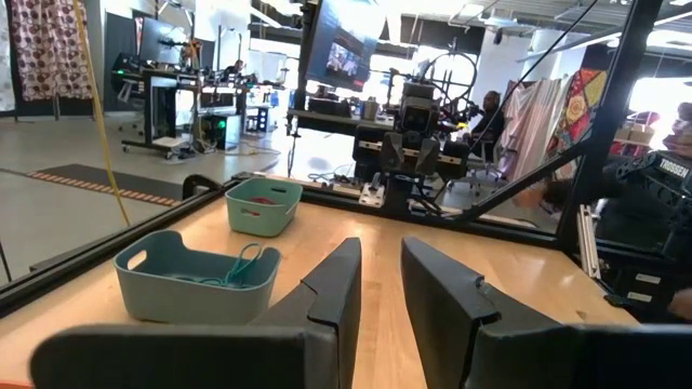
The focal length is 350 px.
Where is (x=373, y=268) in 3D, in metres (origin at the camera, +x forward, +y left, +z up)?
(0.528, -0.037, -0.105)

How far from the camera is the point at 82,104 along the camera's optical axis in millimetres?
5015

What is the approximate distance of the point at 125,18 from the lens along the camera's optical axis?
13.624ft

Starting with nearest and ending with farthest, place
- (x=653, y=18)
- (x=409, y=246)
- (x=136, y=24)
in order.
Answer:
(x=409, y=246) → (x=653, y=18) → (x=136, y=24)

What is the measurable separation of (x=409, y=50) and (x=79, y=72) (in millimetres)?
4574

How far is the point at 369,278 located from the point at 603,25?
522.1 cm

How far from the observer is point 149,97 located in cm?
399.5

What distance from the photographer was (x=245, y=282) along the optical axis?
418 millimetres

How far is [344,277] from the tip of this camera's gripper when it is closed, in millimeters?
34

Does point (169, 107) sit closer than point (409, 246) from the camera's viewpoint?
No

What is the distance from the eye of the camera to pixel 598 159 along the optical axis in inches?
26.61

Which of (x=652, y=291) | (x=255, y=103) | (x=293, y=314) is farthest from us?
(x=255, y=103)

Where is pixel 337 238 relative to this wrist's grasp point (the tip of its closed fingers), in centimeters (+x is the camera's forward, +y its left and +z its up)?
(50.5, 2.9, -5.0)

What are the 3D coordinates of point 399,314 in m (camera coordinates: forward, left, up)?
(0.425, -0.061, -0.141)

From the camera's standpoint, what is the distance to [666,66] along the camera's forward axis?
13.646 feet

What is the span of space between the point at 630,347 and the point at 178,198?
10.782 feet

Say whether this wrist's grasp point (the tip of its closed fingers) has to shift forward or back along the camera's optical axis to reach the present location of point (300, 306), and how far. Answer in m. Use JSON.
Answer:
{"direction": "back", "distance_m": 0.045}

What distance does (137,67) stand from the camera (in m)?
4.129

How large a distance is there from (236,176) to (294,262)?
0.389m

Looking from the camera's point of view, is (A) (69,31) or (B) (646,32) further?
(A) (69,31)

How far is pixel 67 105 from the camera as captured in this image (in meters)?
4.856

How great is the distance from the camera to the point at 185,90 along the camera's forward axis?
4338 millimetres

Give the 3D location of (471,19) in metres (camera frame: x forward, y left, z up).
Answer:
(4.418, -1.563, 2.270)

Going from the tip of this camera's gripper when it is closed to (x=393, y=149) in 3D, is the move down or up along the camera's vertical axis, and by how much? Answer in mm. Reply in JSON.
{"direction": "up", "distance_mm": 96}

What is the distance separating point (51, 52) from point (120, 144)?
5.685 feet

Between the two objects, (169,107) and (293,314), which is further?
(169,107)

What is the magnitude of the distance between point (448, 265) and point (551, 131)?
4636mm
